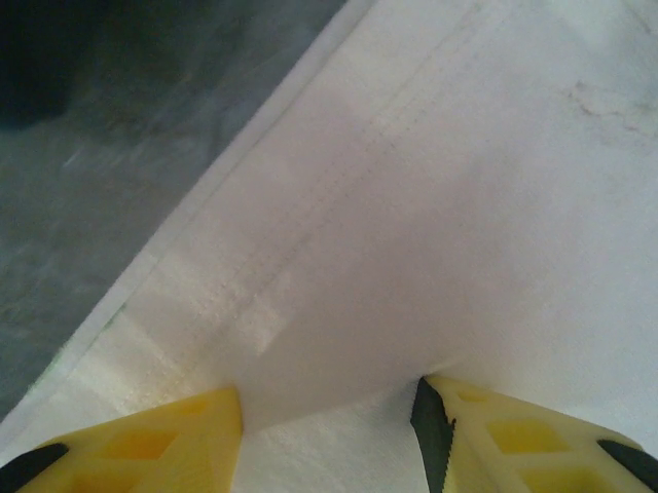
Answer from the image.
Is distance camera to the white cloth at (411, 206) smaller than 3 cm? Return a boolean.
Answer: False
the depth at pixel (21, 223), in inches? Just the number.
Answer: 3.5
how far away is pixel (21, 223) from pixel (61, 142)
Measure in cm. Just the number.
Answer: 2.1
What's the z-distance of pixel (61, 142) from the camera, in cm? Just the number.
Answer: 8.4
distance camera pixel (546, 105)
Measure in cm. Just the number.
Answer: 7.9
